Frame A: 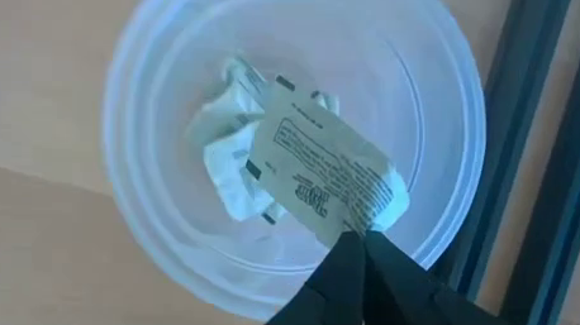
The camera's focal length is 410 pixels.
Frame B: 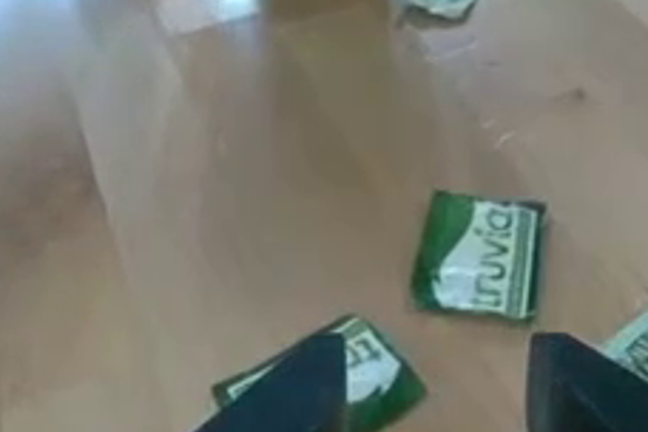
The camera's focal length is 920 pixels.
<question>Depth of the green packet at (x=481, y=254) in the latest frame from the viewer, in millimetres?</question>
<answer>Around 306 mm.</answer>
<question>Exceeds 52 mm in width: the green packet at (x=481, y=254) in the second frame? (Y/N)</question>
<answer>N.</answer>
